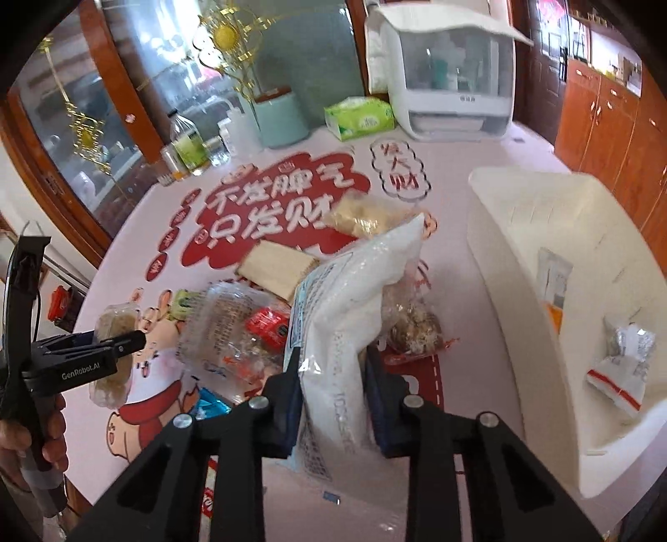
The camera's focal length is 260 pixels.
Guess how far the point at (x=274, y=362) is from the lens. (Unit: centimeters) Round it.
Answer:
Approximately 20 centimeters.
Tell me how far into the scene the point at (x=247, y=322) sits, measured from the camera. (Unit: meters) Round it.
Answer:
Approximately 0.22 meters.
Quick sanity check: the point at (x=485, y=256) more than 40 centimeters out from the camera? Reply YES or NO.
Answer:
NO.
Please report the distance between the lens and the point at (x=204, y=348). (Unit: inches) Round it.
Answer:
Approximately 8 inches.
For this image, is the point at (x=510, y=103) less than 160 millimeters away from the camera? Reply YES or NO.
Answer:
NO.
